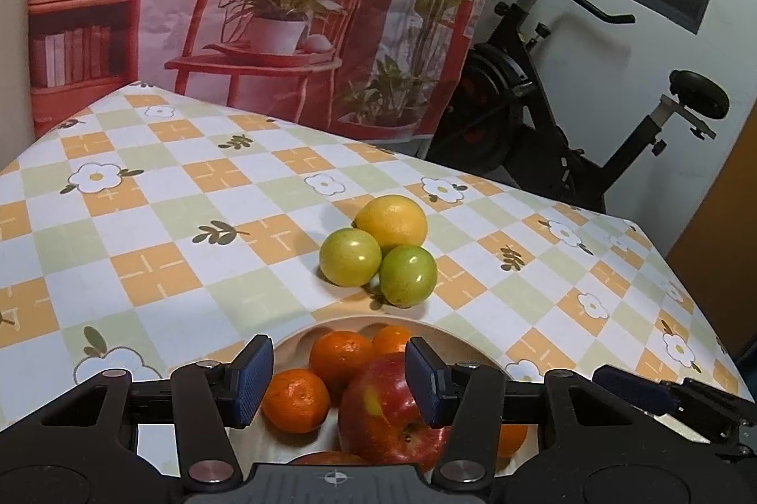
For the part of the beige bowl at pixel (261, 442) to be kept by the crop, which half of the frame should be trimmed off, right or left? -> right
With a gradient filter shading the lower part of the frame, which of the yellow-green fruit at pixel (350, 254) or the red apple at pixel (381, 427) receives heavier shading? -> the red apple
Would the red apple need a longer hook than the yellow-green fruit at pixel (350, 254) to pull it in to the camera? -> no
